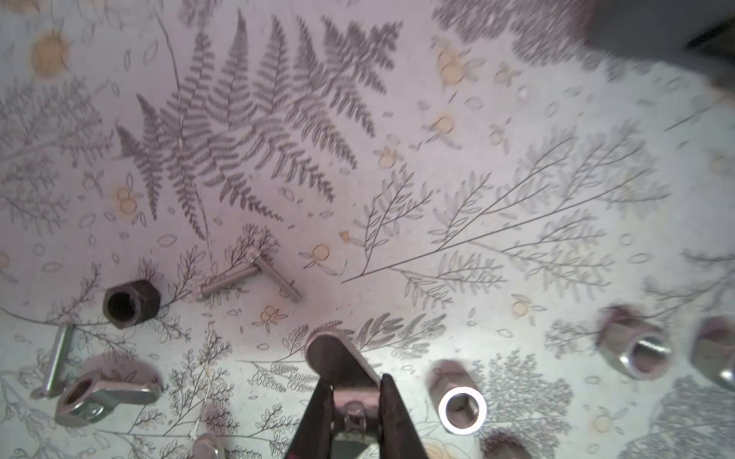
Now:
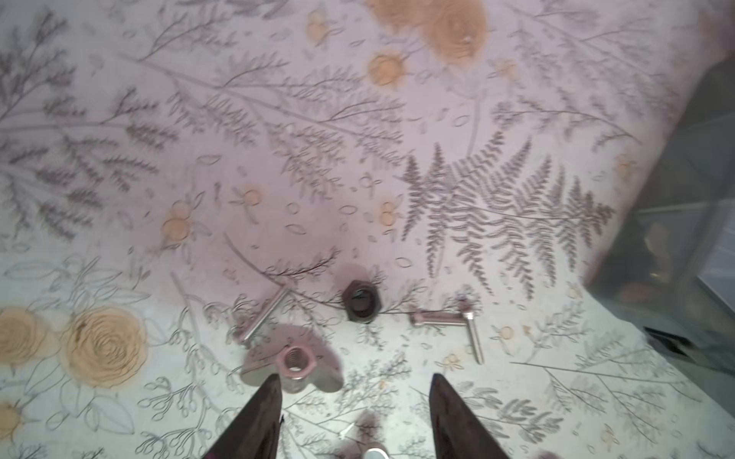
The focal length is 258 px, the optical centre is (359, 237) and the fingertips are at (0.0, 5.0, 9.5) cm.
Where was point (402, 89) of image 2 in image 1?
[74, 64]
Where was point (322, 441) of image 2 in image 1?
[177, 448]
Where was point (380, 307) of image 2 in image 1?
[159, 300]
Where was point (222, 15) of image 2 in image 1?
out of view
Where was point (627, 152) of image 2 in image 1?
out of view
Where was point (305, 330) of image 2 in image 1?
[108, 355]
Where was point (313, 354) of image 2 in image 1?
[100, 378]
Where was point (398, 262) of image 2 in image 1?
[161, 243]
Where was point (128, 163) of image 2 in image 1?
out of view
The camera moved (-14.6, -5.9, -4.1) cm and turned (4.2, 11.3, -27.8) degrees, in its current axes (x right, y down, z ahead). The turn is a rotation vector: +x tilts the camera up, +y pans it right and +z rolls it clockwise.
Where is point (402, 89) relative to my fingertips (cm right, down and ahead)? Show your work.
In image 1: (74, 64)
Lens distortion: small
With the camera's turn undone = (74, 64) rotated by (-4.2, -11.3, 27.8) degrees = (104, -86)
Disparity in x = 104 - 402 = -298 px
Pixels from centre = 104 - 359 = -255 px
Depth = (focal length × move right - pixels from centre × move ahead) / disparity = (258 × (-14.6) - (-255) × (-4.1)) / (-298) = (-3766.8 - 1045.5) / (-298) = -4812.3 / (-298) = 16.1 cm
Right of the camera ≈ 2.7 cm
Down from the camera ≈ -8.7 cm
From the fingertips = (right, down, depth) - fingertips = (2.7, -8.7, 16.1) - (0.0, 5.0, 9.5) = (2.7, -13.7, 6.6) cm
Is that point where the fingertips would close? no
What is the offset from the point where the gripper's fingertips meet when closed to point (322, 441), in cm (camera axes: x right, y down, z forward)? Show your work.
In image 1: (177, 448)
Lens distortion: small
With the camera's turn undone = (177, 448) rotated by (-4.2, -11.3, 27.8) degrees = (-43, 377)
Disparity in x = -43 - 322 = -365 px
Pixels from centre = -43 - 359 = -402 px
Depth = (focal length × move right - pixels from centre × move ahead) / disparity = (258 × (-14.6) - (-402) × (-4.1)) / (-365) = (-3766.8 - 1648.2) / (-365) = -5415 / (-365) = 14.8 cm
Right of the camera ≈ -2.1 cm
Down from the camera ≈ 11.0 cm
From the fingertips = (right, down, depth) - fingertips = (-2.1, 11.0, 14.8) - (0.0, 5.0, 9.5) = (-2.1, 6.0, 5.3) cm
Is that point where the fingertips would close? no
